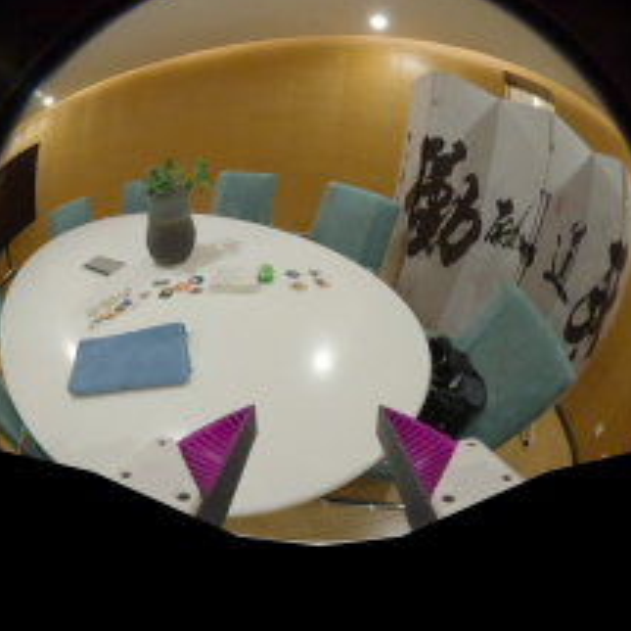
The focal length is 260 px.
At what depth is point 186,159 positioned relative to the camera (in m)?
2.38

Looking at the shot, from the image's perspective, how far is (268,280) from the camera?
0.81 meters

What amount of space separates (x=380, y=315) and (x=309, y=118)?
2527 mm

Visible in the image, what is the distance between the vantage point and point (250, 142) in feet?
7.60

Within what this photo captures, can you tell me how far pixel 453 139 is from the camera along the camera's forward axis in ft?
3.21

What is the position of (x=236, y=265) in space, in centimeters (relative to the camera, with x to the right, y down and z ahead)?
(-26.9, -16.9, 83.4)

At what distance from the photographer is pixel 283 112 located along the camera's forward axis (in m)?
2.10

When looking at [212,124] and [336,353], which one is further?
[212,124]

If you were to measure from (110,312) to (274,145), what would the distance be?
100.41 inches

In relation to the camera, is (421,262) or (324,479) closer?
(324,479)

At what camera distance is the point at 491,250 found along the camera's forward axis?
3.901 feet

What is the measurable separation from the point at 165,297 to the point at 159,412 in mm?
403

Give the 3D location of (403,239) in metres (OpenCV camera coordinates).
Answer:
(0.533, -0.463, 1.450)

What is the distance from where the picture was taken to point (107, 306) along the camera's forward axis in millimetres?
616

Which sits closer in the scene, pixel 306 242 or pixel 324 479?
pixel 324 479

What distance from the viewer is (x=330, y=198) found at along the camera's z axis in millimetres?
1415

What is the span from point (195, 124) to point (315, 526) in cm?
369.5
